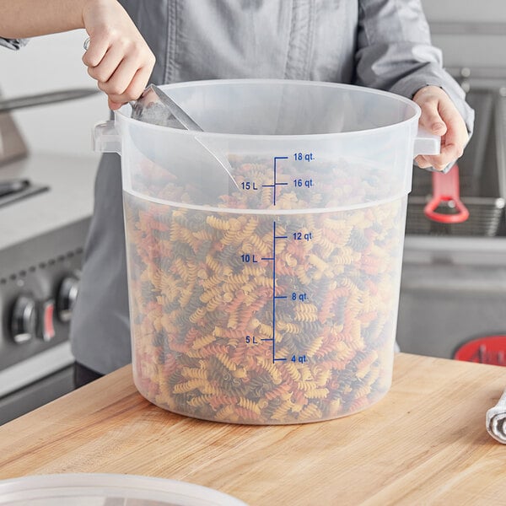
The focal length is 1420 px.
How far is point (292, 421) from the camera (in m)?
1.554
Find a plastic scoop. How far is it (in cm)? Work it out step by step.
Position in the image: (167, 116)
Endpoints: (83, 45), (238, 185)
Apparent size = sqrt((238 - 83)^2 + (185 - 45)^2) = 209 px
Actual size: about 22.6 cm
Depth = focal length * actual size / apparent size = 1420 * 22.6 / 209 = 153.6 cm
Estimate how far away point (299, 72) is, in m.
1.897
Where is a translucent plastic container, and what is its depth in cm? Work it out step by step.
Position in the image: (267, 247)
Endpoints: (242, 422), (290, 83)
Apparent size = sqrt((290 - 242)^2 + (422 - 83)^2) = 342 px
Actual size: about 36.7 cm
Depth = focal length * actual size / apparent size = 1420 * 36.7 / 342 = 152.4 cm
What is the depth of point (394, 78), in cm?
185.1
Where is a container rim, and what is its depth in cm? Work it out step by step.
Position in the image: (278, 137)
Endpoints: (114, 111), (420, 109)
Apparent size = sqrt((420 - 114)^2 + (111 - 109)^2) = 306 px
Actual size: about 33.9 cm
Depth = focal length * actual size / apparent size = 1420 * 33.9 / 306 = 157.3 cm
